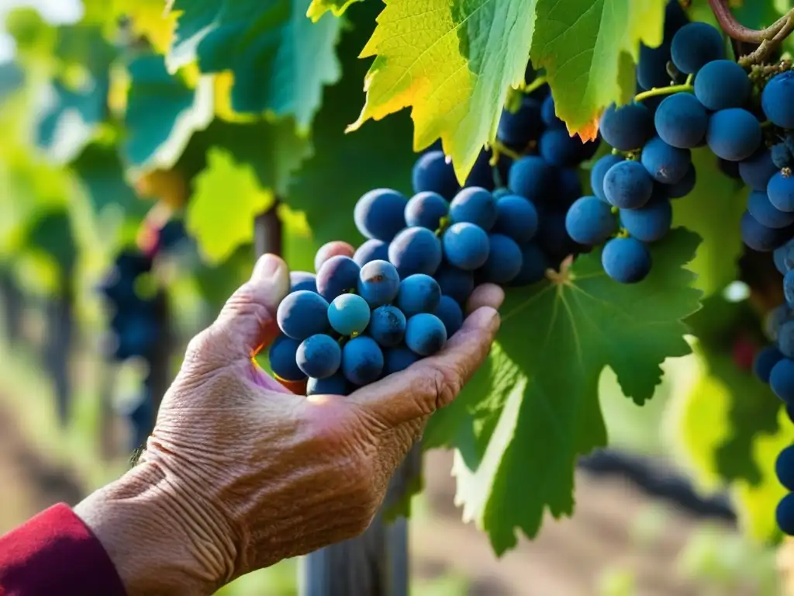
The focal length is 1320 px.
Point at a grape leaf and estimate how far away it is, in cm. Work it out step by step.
Position in the image: (564, 384)
Edges: (466, 520), (678, 229)
Span in pixels = √((678 - 466)² + (520 - 229)²) = 360 px
Actual span ≈ 14.2 cm
Depth = focal length · actual span / span in pixels = 1320 · 14.2 / 360 = 52.1 cm
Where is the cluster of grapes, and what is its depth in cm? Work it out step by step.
Position in the image: (431, 254)
Edges: (281, 378), (579, 140)
Span in pixels = √((579 - 281)² + (378 - 140)²) = 381 px
Actual span ≈ 13.9 cm
Depth = focal length · actual span / span in pixels = 1320 · 13.9 / 381 = 48.2 cm
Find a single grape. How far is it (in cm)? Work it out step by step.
Position in the image: (415, 252)
Edges: (389, 255), (440, 249)
Span in pixels = √((440 - 389)² + (255 - 249)²) = 51 px
Actual span ≈ 1.8 cm
Depth = focal length · actual span / span in pixels = 1320 · 1.8 / 51 = 46.6 cm
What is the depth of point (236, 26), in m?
0.560
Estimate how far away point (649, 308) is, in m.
0.501
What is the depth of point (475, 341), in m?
0.462
